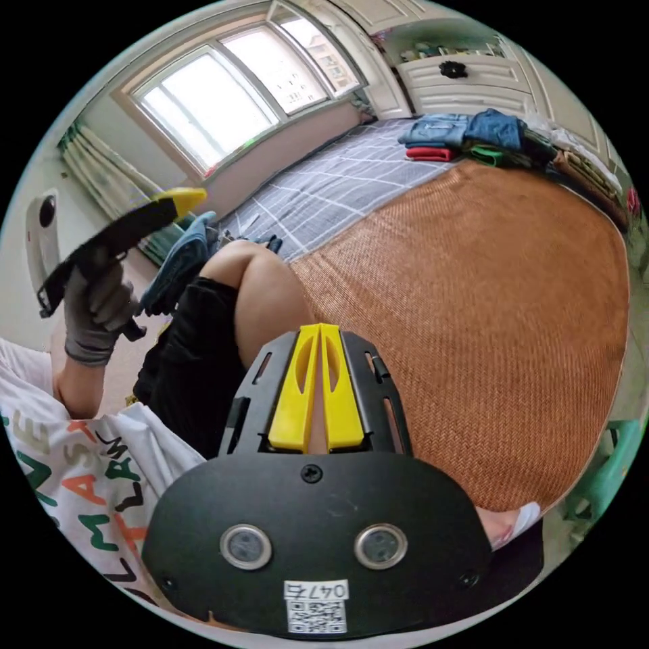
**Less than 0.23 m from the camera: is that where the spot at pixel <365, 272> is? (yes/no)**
no

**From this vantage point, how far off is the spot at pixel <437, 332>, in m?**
0.241 m

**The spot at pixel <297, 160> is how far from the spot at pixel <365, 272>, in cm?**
172.9 cm

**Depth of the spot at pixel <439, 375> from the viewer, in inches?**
8.3 in

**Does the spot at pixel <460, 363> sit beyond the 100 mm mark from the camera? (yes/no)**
yes

